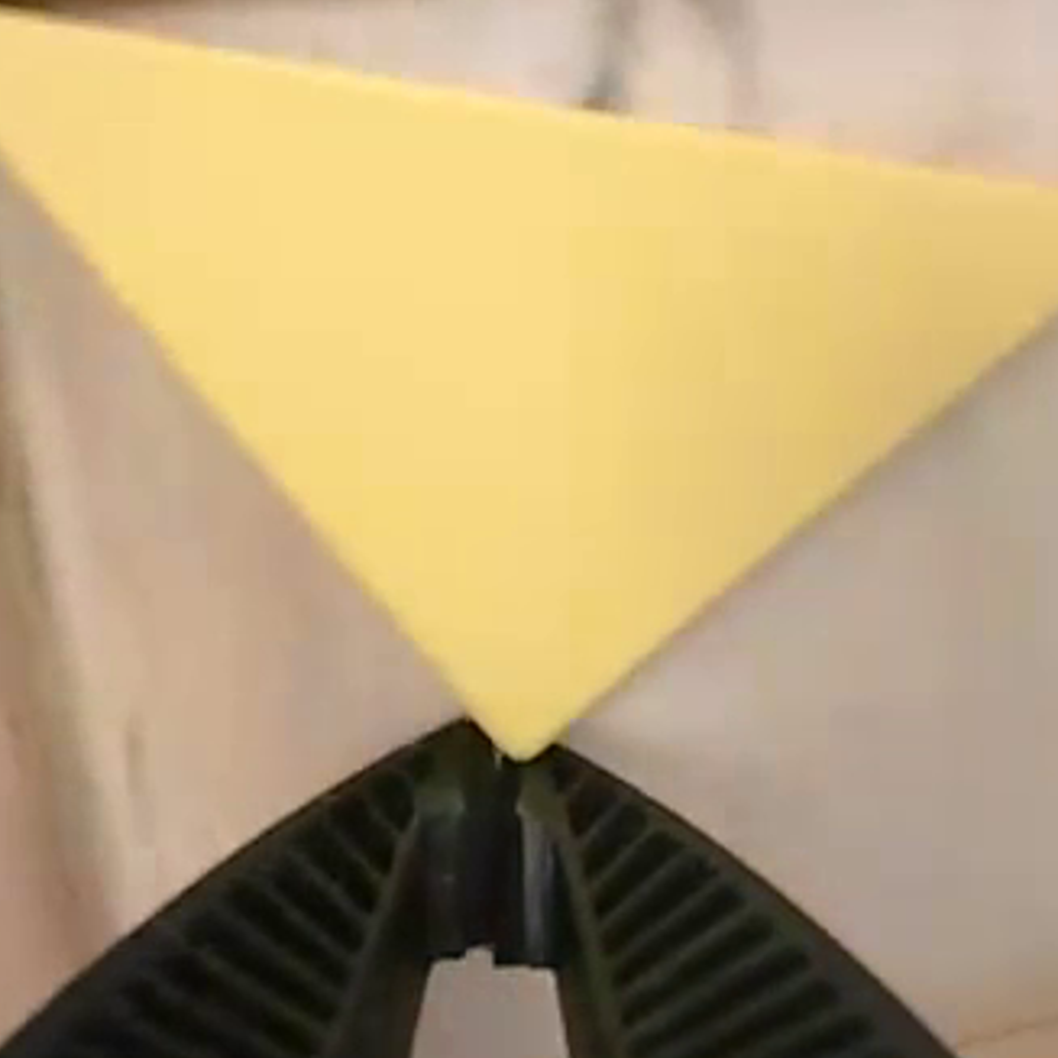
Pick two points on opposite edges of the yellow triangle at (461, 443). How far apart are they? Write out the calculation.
Actual size ≈ 4.4 cm
Endpoints: (426, 658), (519, 103)
Size in the image = sqrt((519 - 426)^2 + (658 - 103)^2) = 563 px
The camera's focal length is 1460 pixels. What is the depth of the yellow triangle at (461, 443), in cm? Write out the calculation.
Depth = focal length * actual size / size in the image = 1460 * 4.4 / 563 = 11.4 cm
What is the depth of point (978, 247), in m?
0.120
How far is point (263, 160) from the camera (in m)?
0.106
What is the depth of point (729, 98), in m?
0.117
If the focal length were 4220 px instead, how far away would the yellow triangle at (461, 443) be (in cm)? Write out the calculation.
Depth = focal length * actual size / size in the image = 4220 * 4.4 / 563 = 33.0 cm
